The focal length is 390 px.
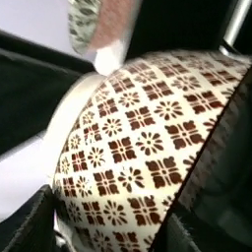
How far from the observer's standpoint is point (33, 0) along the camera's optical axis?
20.59 inches

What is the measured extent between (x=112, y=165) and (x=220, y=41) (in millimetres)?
102

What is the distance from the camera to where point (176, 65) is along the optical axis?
5.20 inches

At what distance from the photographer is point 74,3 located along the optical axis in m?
0.484

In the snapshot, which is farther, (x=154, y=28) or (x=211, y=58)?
(x=154, y=28)

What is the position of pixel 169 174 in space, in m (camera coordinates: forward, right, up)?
(0.108, 0.012, -0.014)

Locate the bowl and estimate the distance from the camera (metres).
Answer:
[148, 132], 0.115 metres

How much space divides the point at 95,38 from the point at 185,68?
294mm

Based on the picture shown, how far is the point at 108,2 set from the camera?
391mm

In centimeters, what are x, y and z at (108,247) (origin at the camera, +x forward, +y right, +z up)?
(11.6, -0.5, -3.7)

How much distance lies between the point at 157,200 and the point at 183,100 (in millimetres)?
31

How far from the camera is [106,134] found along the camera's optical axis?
12.3 centimetres

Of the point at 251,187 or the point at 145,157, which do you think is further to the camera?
the point at 251,187

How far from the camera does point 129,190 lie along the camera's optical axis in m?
0.112

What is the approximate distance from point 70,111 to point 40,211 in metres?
0.039

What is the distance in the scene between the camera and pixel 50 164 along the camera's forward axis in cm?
13.9

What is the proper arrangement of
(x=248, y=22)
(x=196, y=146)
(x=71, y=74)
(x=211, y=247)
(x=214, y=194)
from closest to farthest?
(x=211, y=247)
(x=196, y=146)
(x=71, y=74)
(x=248, y=22)
(x=214, y=194)

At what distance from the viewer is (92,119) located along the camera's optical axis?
0.130m
